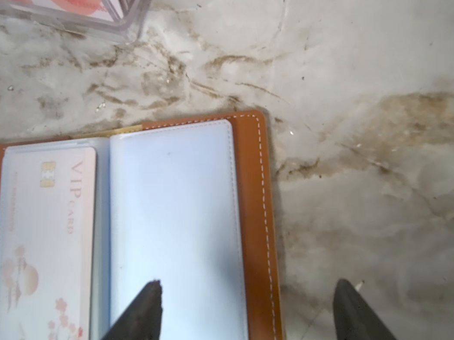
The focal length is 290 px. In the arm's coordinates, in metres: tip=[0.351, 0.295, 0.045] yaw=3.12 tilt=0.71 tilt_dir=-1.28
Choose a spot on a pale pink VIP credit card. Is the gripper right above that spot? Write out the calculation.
Pale pink VIP credit card: pixel (47, 181)
Going straight down, the gripper lands at: (260, 277)
Offset right in the image ≈ -0.105 m
Offset up in the image ≈ 0.037 m
Image right, in the arm's axes = (cos(yaw), sin(yaw)) = (cos(3.12), sin(3.12)) = (-1.000, 0.022)
Image up, in the arm's axes = (-sin(yaw), cos(yaw)) = (-0.022, -1.000)
Move = offset right * image right + offset up * image up = -0.105 * (-1.000, 0.022) + 0.037 * (-0.022, -1.000) = (0.104, -0.039) m
Goal = tip + move = (0.351, 0.295) + (0.104, -0.039) = (0.455, 0.256) m
Distance to move = sqrt(0.104^2 + (-0.039)^2) = 0.111 m
Lined up (within 0.02 m)? 0.111 >= 0.02, so no
